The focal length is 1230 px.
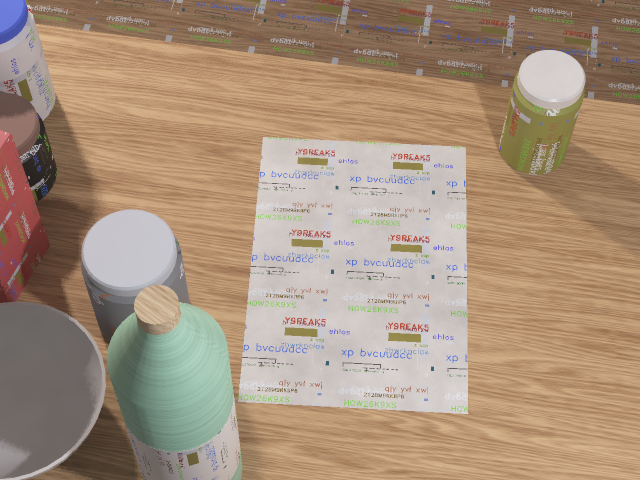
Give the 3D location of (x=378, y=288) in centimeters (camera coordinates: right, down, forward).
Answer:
(5.6, 4.7, 118.9)

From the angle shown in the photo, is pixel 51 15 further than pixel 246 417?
Yes

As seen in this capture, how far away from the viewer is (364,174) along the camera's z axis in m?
1.257

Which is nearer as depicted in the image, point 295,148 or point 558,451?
point 558,451

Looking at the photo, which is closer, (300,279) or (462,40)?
(300,279)

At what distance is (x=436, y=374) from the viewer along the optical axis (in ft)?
3.752

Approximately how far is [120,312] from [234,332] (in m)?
0.130

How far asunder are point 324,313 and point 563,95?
11.97 inches

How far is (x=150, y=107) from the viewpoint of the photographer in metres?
1.298

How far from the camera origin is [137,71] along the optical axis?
4.338 feet

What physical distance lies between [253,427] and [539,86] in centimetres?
41.4

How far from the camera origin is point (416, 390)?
1135mm

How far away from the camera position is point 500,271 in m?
1.201

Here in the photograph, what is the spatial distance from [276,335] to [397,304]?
0.120 meters

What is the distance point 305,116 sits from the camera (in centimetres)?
129.4

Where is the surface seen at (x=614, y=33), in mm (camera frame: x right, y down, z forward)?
(546, -383, 2291)

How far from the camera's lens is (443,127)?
1289mm
